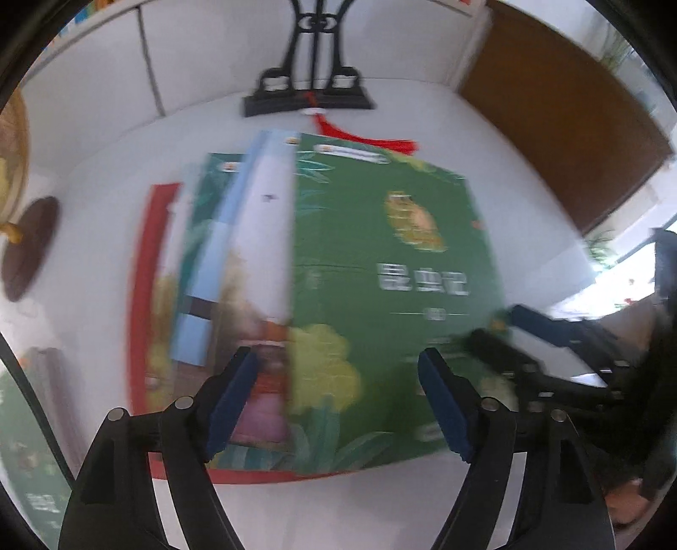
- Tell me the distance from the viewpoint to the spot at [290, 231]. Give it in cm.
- 15.3 cm
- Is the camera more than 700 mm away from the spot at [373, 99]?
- no
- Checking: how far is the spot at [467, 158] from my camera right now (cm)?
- 26.4 cm
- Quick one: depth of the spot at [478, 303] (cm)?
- 16.1 cm
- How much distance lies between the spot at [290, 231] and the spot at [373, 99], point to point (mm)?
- 263 mm
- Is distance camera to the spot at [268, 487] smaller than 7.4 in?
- yes
